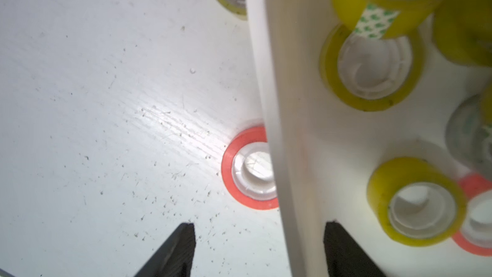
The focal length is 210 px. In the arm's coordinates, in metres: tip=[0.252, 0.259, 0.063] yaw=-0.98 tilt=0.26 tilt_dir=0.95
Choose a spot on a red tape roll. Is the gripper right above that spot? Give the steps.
Red tape roll: at (253, 135)
Where the gripper would land: (266, 172)
Error right in the image: about -0.008 m
Error up in the image: about 0.026 m
Image right, in the arm's axes = (cos(yaw), sin(yaw)) = (cos(-0.98), sin(-0.98)) = (0.557, -0.830)
Image up, in the arm's axes = (-sin(yaw), cos(yaw)) = (0.830, 0.557)
Move = error right * image right + error up * image up = -0.008 * (0.557, -0.830) + 0.026 * (0.830, 0.557) = (0.017, 0.021) m
Target = tip + move = (0.252, 0.259) + (0.017, 0.021) = (0.269, 0.280) m
Length of the move = sqrt(0.017^2 + 0.021^2) = 0.027 m
Lined up (within 0.02 m)? 0.027 >= 0.02, so no
